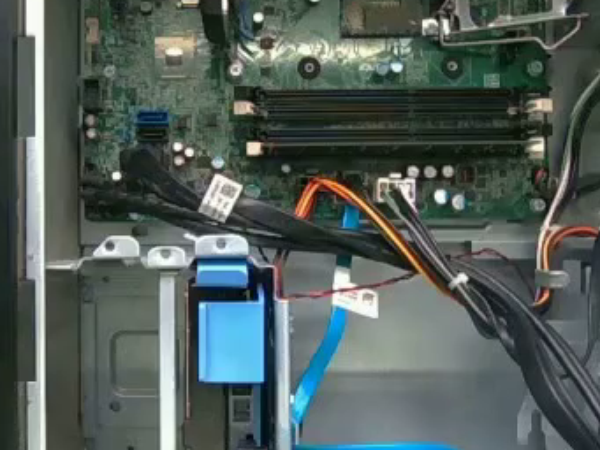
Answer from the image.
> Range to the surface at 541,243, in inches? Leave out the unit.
14.6
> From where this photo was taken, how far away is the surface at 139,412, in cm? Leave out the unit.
37.5
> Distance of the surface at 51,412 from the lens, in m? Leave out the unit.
0.304
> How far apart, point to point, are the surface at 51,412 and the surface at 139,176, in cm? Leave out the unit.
11.5
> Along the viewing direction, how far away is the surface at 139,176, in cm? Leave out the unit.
31.9
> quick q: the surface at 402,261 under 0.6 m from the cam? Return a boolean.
true
